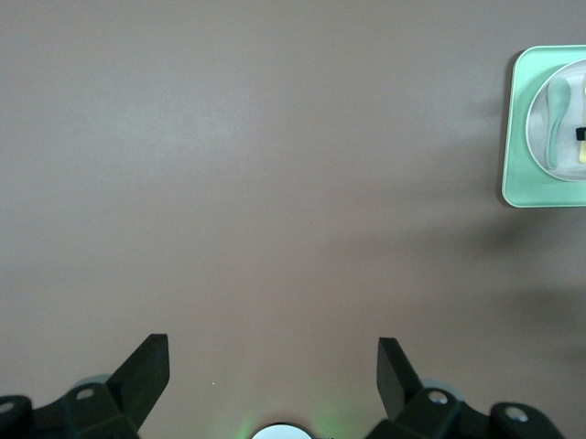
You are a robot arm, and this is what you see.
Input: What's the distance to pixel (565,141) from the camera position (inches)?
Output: 23.5 inches.
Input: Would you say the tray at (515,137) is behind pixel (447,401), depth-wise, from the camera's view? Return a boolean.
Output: True
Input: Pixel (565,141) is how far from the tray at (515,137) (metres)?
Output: 0.081 metres.
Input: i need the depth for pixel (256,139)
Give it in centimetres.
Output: 60.9 centimetres.
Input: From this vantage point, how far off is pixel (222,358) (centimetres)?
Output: 68.7 centimetres.
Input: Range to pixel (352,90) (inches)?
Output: 23.4 inches.
